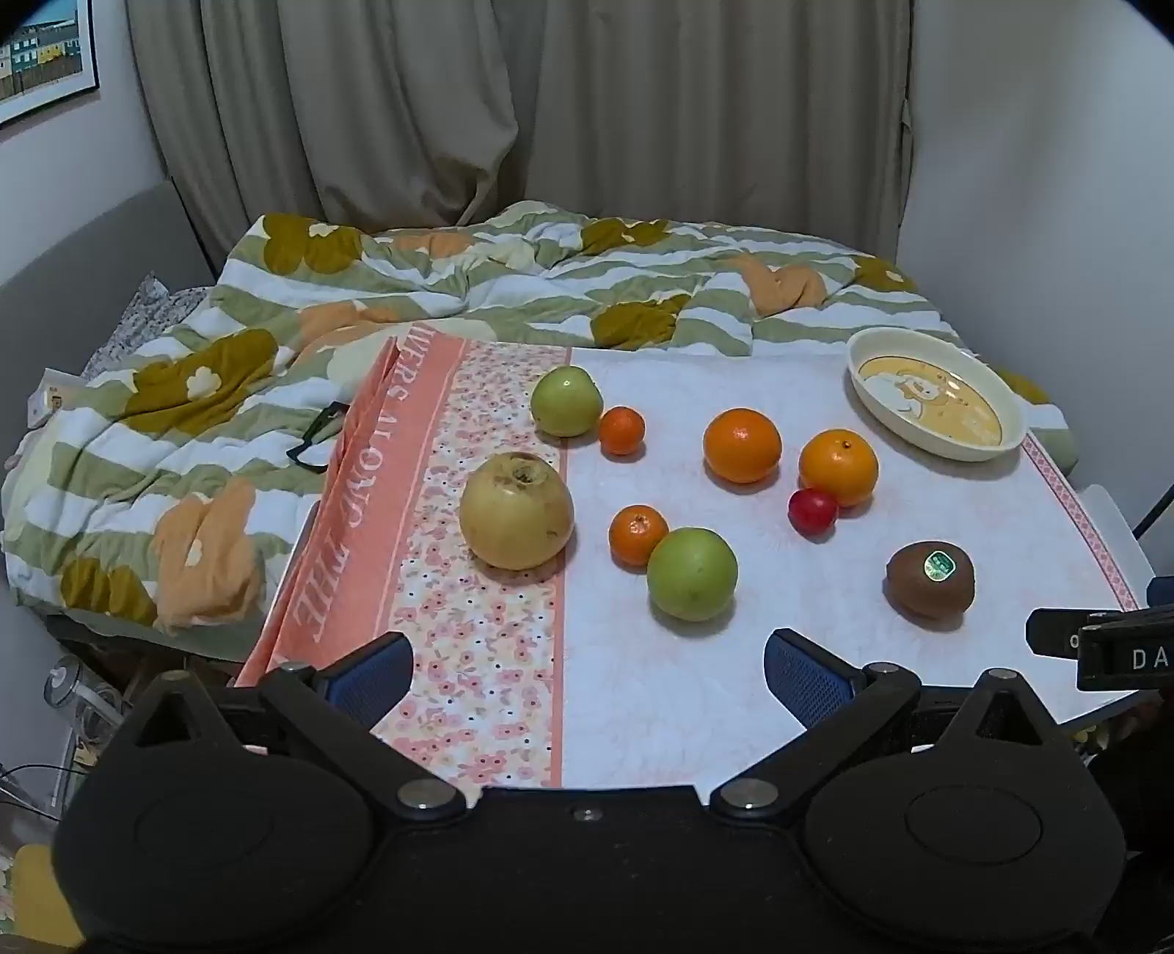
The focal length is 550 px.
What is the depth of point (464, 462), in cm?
41.5
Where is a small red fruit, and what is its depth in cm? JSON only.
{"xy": [813, 511], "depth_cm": 34.4}
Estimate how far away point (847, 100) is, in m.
1.080
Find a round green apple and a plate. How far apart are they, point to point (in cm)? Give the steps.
Round green apple: at (695, 564), depth: about 28.8 cm
Plate: at (931, 392), depth: about 46.7 cm
Offset in the image plane: about 32.7 cm
Depth offset = 46.7 - 28.8 = 17.9 cm
Straight-line distance = sqrt(offset in the image plane^2 + depth offset^2) = sqrt(32.7^2 + 17.9^2) = 37.3 cm
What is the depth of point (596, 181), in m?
1.363
